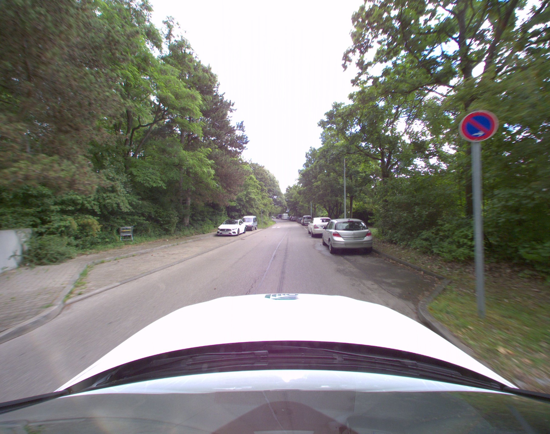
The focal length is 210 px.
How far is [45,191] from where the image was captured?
25.5ft

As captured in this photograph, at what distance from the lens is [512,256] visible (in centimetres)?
470

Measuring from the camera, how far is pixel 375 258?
7194 mm

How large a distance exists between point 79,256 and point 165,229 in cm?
762

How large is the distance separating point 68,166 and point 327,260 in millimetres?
7312

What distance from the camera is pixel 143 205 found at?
13179mm

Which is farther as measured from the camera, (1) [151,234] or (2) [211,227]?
(2) [211,227]

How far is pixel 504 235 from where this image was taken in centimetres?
455

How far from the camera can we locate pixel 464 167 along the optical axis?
5342 millimetres

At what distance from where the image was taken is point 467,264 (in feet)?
16.4

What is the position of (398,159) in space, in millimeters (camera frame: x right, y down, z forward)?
(4914, -2284, 8431)

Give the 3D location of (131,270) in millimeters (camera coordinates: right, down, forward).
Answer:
(-4303, 1578, 6028)

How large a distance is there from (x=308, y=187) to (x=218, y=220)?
12.6 metres

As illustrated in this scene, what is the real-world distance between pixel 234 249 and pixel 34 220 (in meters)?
7.37

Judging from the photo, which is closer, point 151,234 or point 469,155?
point 469,155

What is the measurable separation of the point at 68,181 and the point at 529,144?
882 centimetres

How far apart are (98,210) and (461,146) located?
15161mm

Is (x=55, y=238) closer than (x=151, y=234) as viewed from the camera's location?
Yes

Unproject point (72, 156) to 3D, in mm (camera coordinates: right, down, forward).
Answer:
(-5691, -1626, 5662)

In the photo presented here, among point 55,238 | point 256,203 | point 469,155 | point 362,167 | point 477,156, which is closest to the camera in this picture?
point 477,156

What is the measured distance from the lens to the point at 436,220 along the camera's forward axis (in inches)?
253

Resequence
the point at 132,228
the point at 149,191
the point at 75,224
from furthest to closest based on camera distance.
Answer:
1. the point at 149,191
2. the point at 132,228
3. the point at 75,224

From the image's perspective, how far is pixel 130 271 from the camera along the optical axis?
5.82m
